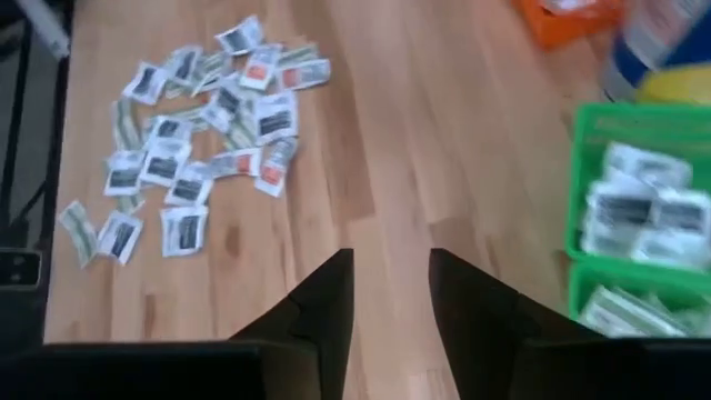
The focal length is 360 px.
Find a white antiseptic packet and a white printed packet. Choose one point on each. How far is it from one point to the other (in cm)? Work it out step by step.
White antiseptic packet: at (144, 89), depth ≈ 45.5 cm
White printed packet: at (119, 233), depth ≈ 40.7 cm
Difference in the image plane ≈ 18.0 cm
Depth difference = 45.5 - 40.7 = 4.8 cm
Distance = √(difference in the image plane² + depth difference²) = √(18.0² + 4.8²) = 18.6 cm
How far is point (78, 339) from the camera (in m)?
0.388
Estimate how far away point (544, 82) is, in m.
0.324
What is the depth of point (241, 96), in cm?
40.9
